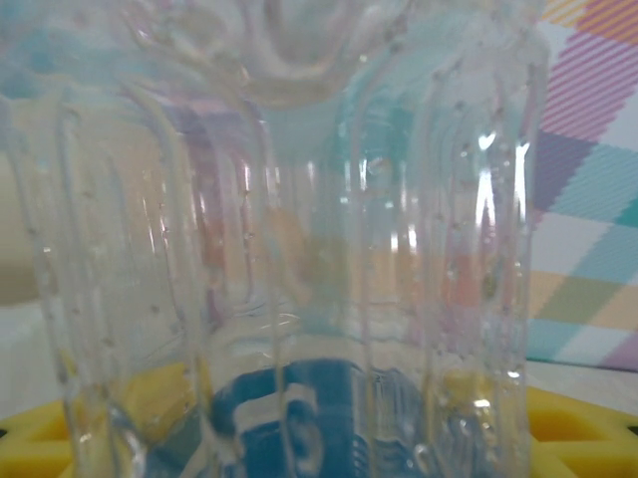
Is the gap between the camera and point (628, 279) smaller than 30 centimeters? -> no
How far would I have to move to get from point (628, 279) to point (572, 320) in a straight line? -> 9.2 centimeters or so.
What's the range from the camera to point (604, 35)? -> 33.1 centimeters, roughly.
